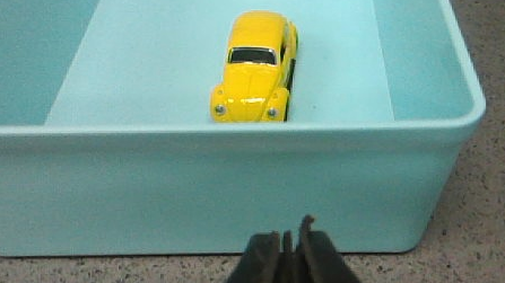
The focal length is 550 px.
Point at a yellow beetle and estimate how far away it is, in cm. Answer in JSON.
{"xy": [253, 91], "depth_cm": 32.3}
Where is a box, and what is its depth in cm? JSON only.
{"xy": [75, 47], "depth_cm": 38.9}
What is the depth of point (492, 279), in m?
0.27
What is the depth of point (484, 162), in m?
0.32
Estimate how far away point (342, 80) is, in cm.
36.9
